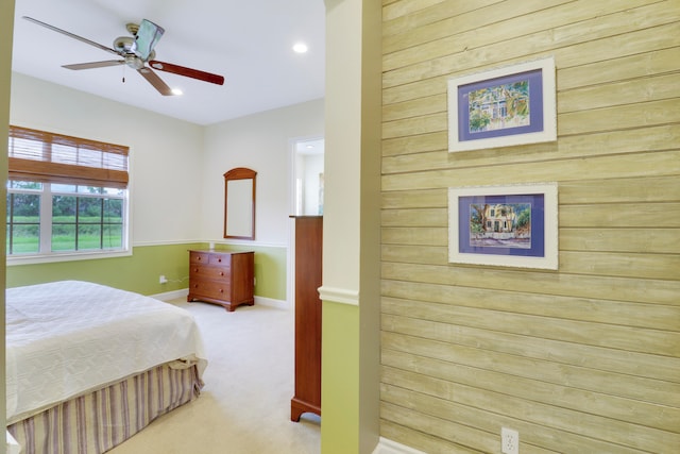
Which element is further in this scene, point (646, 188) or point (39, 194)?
point (39, 194)

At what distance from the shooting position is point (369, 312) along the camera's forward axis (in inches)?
60.6

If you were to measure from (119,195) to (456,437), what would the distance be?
493 cm

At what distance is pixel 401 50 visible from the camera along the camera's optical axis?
161 centimetres

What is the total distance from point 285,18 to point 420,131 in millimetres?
1775

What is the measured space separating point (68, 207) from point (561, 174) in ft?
16.7

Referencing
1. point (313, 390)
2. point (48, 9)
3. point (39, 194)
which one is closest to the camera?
point (313, 390)

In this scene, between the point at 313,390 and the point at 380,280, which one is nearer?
the point at 380,280

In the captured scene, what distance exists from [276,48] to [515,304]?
2.94 metres

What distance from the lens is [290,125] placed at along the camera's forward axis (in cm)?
446

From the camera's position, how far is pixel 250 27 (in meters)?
2.61

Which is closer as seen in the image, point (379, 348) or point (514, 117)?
point (514, 117)

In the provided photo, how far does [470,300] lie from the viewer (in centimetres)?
143

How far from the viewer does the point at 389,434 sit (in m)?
1.62

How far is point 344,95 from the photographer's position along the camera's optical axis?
1498mm

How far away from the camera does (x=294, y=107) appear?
4438 millimetres

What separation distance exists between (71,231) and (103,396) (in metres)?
3.13

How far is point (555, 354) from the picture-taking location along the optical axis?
4.12 ft

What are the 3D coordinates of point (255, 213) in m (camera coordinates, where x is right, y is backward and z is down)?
(-1.32, -4.78, -0.22)

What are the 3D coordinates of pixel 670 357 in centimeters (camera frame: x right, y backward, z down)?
(119, -109, 47)

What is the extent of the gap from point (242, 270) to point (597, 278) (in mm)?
4161

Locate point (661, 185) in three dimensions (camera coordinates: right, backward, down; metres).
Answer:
(1.17, -1.11, -0.15)

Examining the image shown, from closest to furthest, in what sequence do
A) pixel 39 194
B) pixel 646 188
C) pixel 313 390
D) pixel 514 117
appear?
pixel 646 188 < pixel 514 117 < pixel 313 390 < pixel 39 194
